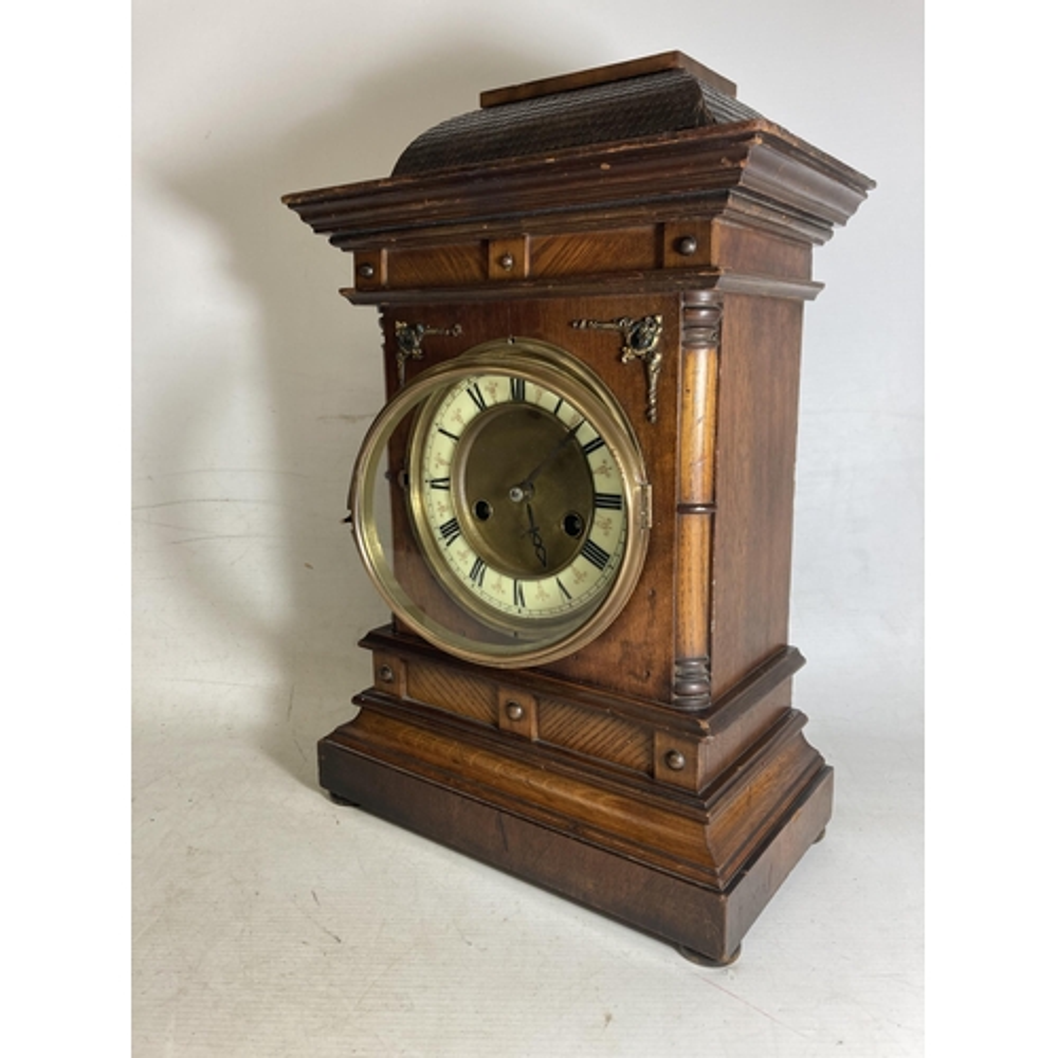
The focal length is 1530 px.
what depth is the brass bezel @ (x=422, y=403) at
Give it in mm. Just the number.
753
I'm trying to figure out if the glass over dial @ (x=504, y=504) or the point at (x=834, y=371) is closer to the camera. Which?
glass over dial @ (x=504, y=504)
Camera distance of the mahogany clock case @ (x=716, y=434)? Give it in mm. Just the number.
674
